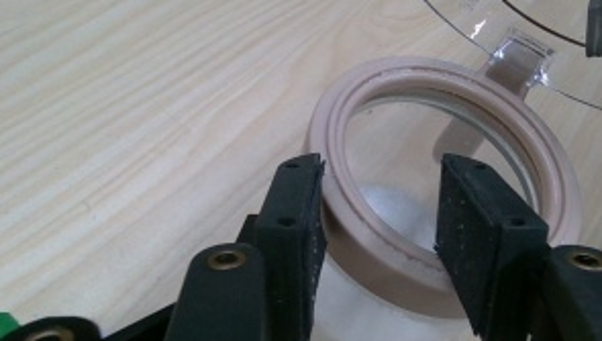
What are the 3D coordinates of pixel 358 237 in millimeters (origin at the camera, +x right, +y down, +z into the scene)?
(13, 15, 96)

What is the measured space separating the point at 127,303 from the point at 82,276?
0.021 meters

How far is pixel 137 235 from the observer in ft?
0.631

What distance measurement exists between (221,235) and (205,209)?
0.050ft

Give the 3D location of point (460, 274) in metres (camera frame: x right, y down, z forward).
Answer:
(0.034, 0.022, 0.089)

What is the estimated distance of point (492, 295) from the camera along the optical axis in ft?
0.247

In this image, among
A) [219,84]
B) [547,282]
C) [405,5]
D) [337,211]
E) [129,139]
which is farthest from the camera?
[405,5]

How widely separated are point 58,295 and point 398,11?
265 millimetres

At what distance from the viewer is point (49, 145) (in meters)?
0.211

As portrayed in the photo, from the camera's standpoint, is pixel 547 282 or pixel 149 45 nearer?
pixel 547 282

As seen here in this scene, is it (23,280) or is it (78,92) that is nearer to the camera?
(23,280)

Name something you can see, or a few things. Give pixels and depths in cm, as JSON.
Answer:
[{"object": "jar", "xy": [398, 284], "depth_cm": 9.6}]

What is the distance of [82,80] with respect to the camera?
23.5 cm

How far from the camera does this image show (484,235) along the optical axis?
3.04 inches

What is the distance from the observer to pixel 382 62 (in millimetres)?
135

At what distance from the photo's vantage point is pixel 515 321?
0.248 ft

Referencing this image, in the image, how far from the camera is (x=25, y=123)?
21.6 cm

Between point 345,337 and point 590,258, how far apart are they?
9.6cm
